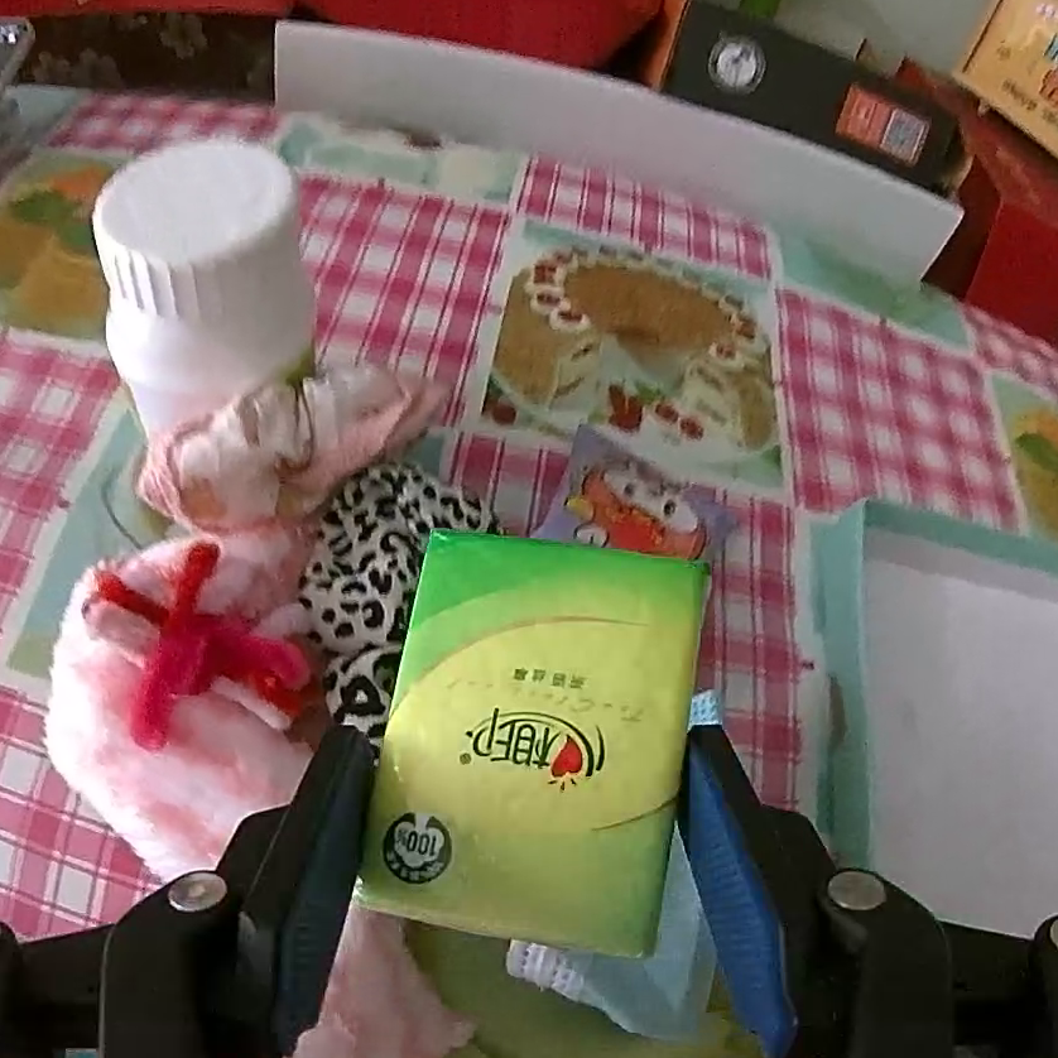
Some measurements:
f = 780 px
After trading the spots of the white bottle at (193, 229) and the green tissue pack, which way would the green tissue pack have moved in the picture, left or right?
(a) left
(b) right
(a) left

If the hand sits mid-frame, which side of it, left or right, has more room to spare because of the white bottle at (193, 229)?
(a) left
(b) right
(b) right

